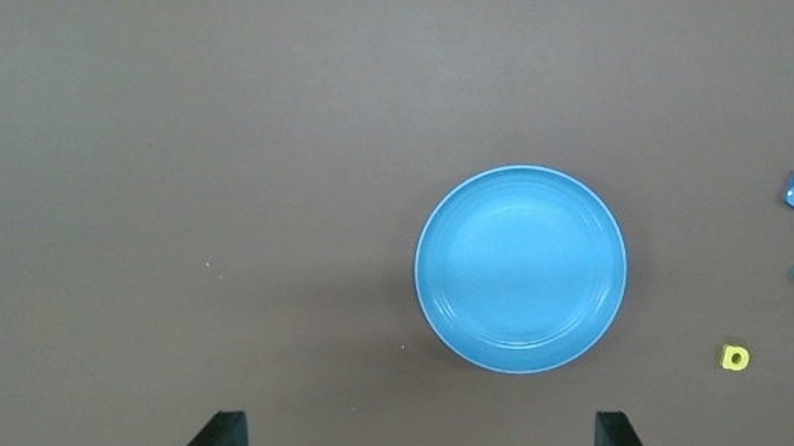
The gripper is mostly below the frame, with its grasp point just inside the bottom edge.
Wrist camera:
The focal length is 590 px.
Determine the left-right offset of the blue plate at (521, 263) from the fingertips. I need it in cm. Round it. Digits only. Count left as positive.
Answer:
-7
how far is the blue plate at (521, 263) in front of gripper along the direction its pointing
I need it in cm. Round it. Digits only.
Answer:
40
